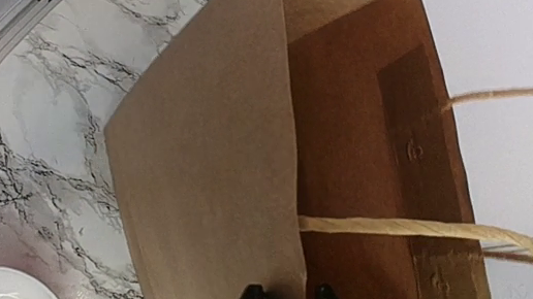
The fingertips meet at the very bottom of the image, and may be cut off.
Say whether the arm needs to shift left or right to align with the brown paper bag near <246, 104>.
Easy: left.
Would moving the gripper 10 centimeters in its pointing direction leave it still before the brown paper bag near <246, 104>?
No.
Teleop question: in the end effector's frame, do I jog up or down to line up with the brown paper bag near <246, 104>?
Shift up.
